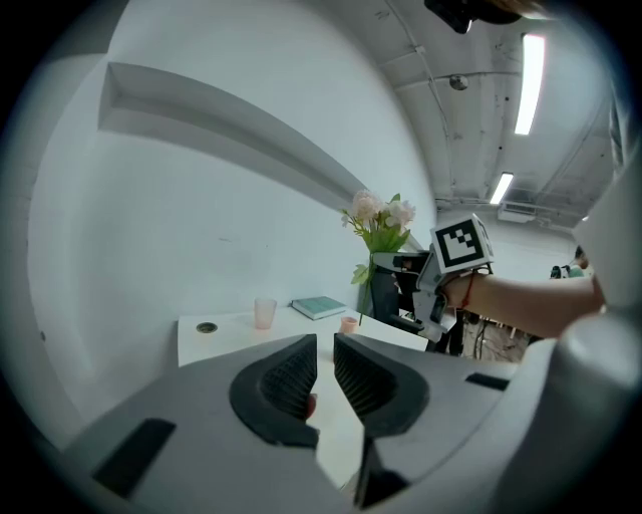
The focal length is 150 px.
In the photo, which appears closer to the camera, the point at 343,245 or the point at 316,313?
the point at 316,313

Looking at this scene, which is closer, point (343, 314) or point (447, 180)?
point (343, 314)

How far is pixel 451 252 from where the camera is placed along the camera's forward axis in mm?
157

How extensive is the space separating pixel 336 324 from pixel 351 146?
0.91 metres

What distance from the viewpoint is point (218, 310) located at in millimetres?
503

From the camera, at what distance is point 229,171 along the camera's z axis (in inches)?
18.72

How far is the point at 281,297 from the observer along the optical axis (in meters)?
0.71

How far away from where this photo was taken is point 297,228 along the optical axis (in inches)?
28.91

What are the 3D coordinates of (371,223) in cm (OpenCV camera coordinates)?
(9.9, -6.7, 29.2)

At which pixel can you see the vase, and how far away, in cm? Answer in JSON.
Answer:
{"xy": [347, 324], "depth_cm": 38.3}

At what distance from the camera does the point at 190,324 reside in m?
0.37

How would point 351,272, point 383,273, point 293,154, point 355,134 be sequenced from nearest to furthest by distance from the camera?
point 293,154, point 355,134, point 351,272, point 383,273

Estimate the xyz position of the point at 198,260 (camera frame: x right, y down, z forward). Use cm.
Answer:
(-43.7, 1.4, 44.5)

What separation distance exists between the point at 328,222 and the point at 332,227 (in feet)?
0.16

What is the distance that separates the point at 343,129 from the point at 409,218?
705 millimetres

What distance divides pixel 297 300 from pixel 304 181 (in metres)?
0.62

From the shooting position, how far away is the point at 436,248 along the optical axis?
0.17 m

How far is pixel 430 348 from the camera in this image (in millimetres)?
956
